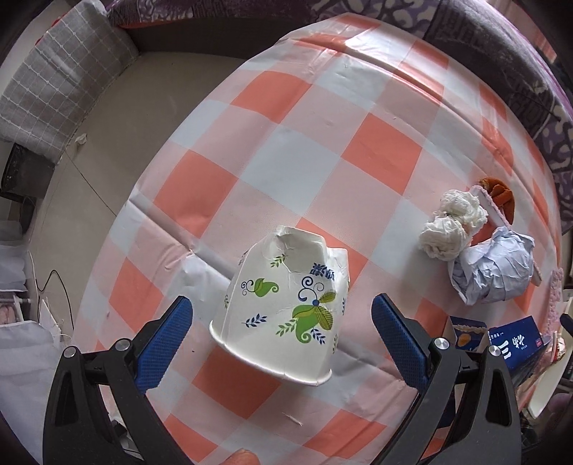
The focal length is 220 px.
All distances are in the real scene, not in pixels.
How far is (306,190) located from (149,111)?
2.223 ft

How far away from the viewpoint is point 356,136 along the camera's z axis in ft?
0.519

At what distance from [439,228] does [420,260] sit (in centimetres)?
3.5

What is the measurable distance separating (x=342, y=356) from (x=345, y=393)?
36 mm

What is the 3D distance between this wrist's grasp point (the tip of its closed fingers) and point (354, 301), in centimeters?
5.3

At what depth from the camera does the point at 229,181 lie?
0.162 meters

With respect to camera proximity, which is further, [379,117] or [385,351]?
[379,117]

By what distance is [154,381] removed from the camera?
6.1cm

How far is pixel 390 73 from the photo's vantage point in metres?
0.158

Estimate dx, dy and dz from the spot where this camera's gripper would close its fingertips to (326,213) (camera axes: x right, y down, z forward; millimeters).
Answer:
(32, -51, 23)

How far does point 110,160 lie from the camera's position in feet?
1.672

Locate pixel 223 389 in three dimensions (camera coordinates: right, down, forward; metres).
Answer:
(-0.047, 0.122, 0.141)

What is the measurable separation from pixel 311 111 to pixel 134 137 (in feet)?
2.037

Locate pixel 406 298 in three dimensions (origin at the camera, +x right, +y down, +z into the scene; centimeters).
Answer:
(9.2, 4.5, 14.0)

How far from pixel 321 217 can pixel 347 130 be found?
7.7cm

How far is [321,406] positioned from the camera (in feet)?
0.438

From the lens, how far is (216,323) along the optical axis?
4.81 inches

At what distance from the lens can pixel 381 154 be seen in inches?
6.10

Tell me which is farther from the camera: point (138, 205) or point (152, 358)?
point (138, 205)

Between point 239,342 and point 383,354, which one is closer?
point 239,342

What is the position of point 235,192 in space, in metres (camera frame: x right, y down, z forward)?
(-0.035, -0.033, 0.161)

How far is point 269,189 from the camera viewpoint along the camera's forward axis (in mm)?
159

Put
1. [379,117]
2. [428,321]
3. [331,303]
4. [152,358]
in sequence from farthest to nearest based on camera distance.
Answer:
[379,117], [428,321], [331,303], [152,358]

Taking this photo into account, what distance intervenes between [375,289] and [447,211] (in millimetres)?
78

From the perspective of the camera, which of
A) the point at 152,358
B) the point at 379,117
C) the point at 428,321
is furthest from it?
the point at 379,117

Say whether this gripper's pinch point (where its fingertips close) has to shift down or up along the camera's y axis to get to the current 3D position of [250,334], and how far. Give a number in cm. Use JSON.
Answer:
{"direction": "down", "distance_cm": 1.8}

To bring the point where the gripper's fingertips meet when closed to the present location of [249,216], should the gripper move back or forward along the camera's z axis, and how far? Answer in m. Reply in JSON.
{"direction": "forward", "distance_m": 0.027}
